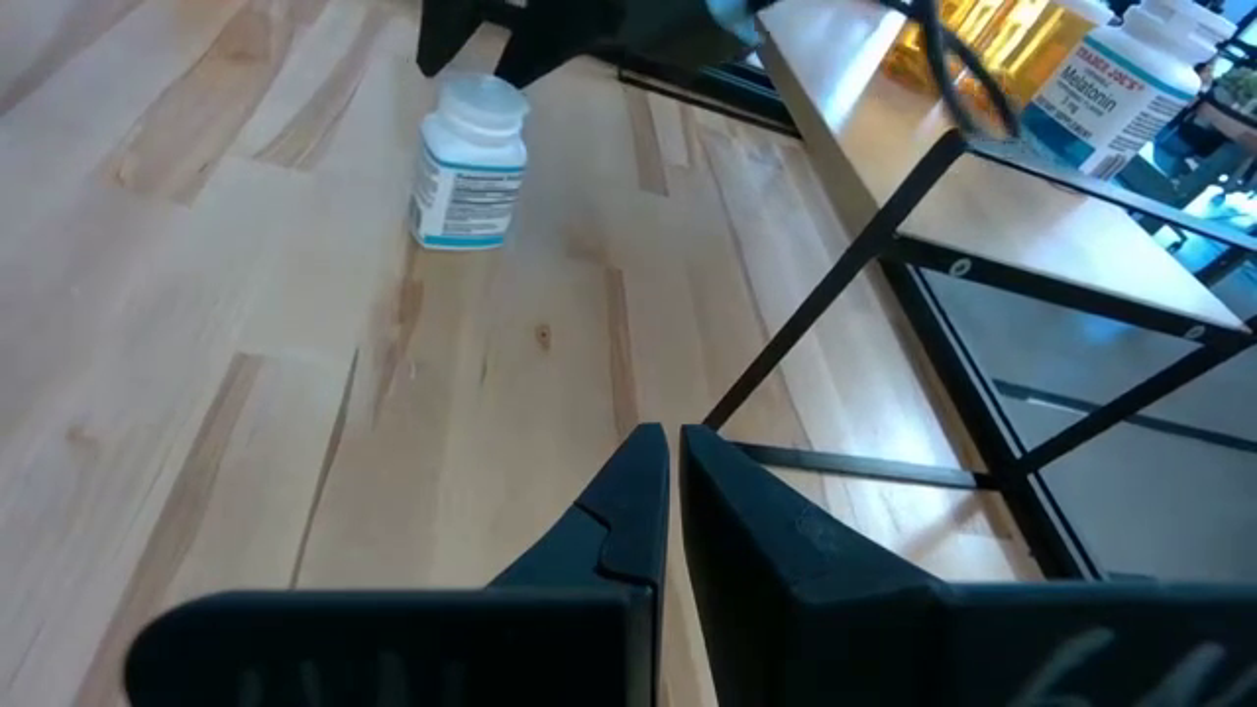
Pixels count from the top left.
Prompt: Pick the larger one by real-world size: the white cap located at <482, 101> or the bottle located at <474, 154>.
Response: bottle

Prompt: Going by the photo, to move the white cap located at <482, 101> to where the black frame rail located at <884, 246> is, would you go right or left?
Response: right

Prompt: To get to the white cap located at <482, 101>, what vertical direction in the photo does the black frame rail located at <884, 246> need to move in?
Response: up

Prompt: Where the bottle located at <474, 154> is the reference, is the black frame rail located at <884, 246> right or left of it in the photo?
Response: right

